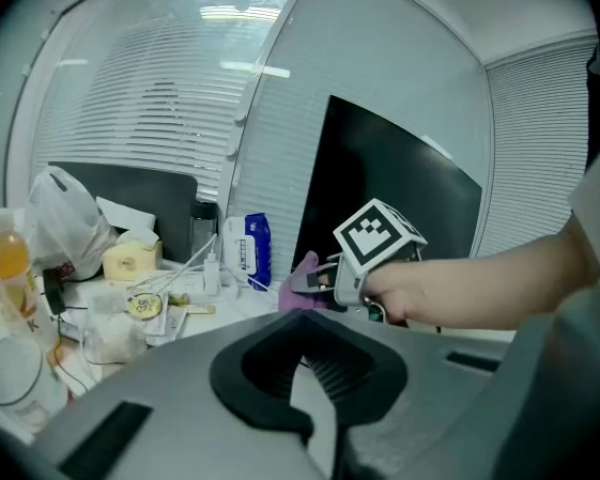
Question: Is the point at (426, 310) nearer than 0.2 m to the camera or not?
(A) No
(B) Yes
Answer: B

Question: distance the point at (426, 310) and the point at (437, 129)
(A) 0.36 m
(B) 0.77 m
Answer: B

Question: Tell me the distance between the camera and the point at (291, 93).
(A) 0.17 m
(B) 0.08 m
(C) 0.76 m
(D) 0.36 m
Answer: D

Question: How far away does the point at (206, 200) sit from the point where this was shot?
(A) 0.39 m
(B) 0.24 m
Answer: A

Question: Is the point at (437, 129) set back farther from the camera than the point at (342, 343)?
(A) No
(B) Yes
Answer: B

Question: Work out how far the point at (400, 271) is from the point at (291, 93).
(A) 0.30 m
(B) 0.51 m
(C) 0.88 m
(D) 1.52 m
Answer: B

Question: Is the point at (221, 203) more distant from the camera than 0.63 m?
(A) Yes
(B) No
Answer: B

Question: Tell me how far into the scene the point at (400, 271) sits, measured from the camera.
(A) 1.01 m
(B) 0.53 m
(C) 0.15 m
(D) 0.28 m
Answer: C

